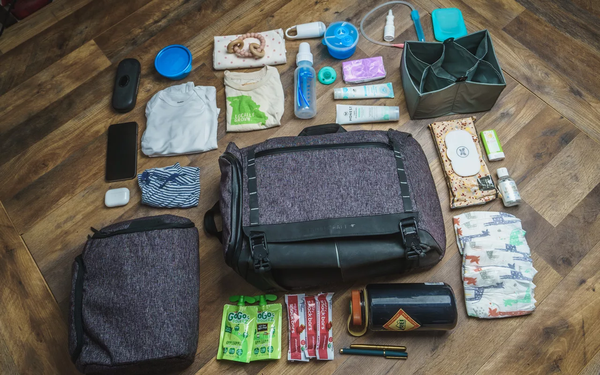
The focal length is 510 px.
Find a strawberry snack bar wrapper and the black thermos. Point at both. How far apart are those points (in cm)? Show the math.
Strawberry snack bar wrapper: pixel (296, 327), depth ≈ 111.9 cm
Black thermos: pixel (403, 308), depth ≈ 105.1 cm
Gap across the image ≈ 22.7 cm
Depth gap = 111.9 − 105.1 = 6.8 cm
Distance = √(gap across the image² + depth gap²) = √(22.7² + 6.8²) = 23.7 cm
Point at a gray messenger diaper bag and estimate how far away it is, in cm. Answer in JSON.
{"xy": [328, 209], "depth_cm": 104.2}
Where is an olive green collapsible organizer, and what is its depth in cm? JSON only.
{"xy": [450, 75], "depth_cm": 129.9}
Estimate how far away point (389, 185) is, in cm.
105.4
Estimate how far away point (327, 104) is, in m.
1.32
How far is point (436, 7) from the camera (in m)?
1.41
